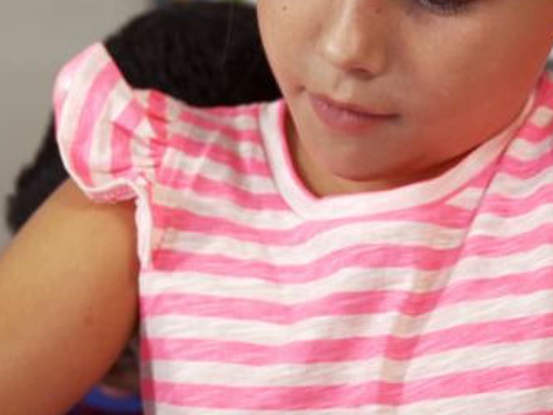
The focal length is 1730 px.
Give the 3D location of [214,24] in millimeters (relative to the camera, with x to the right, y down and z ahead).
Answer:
(-45, -132, 1252)

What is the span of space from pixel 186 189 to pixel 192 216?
1 cm

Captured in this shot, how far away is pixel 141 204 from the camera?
2.81 ft

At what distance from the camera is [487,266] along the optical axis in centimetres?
85

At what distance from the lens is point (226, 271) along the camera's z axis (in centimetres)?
87

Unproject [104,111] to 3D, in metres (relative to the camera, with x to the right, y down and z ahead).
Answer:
(-0.09, -0.05, 0.87)

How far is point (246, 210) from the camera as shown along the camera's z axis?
0.89m

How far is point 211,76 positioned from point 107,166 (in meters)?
0.34

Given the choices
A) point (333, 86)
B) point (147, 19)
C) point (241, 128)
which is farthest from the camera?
point (147, 19)

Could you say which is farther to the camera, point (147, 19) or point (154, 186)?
point (147, 19)

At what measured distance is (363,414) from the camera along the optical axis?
2.76 feet

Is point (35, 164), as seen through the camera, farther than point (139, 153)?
Yes

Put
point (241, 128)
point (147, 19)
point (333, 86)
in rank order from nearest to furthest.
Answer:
point (333, 86) → point (241, 128) → point (147, 19)

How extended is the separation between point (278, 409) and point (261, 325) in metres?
0.04

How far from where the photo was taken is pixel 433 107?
786 millimetres

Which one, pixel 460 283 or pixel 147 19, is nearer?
pixel 460 283

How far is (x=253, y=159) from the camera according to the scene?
0.91 meters

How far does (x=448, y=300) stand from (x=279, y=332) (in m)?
0.08

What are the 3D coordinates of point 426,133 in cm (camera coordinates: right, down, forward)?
(7, -3, 80)

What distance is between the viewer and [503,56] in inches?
30.6

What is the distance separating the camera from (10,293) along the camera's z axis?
84 centimetres

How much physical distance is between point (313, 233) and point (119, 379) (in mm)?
346

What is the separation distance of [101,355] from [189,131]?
0.42 ft
